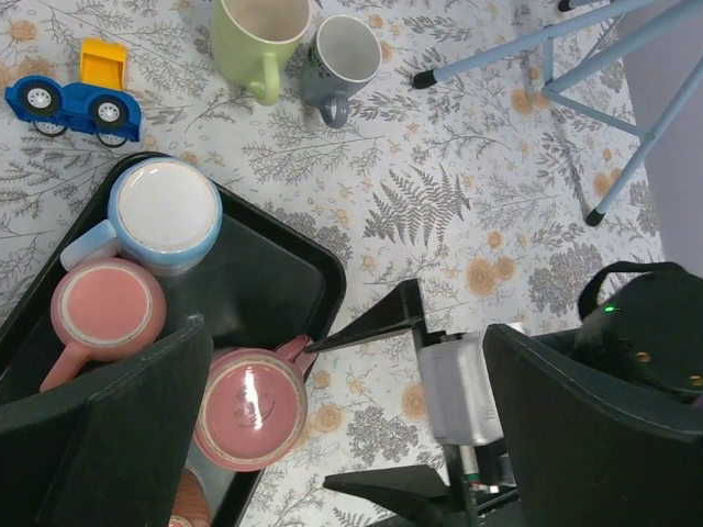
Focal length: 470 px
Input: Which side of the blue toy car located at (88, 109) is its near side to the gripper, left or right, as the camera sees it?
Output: right
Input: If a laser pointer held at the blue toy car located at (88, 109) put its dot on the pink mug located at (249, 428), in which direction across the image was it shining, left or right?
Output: right
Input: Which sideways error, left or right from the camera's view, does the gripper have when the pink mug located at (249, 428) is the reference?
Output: right
